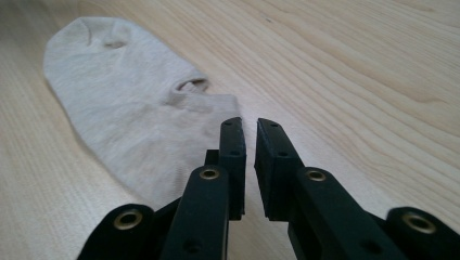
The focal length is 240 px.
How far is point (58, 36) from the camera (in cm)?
18.3
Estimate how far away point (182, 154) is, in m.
0.12
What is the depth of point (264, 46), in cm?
18.5
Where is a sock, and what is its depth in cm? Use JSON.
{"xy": [145, 117], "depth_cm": 14.3}
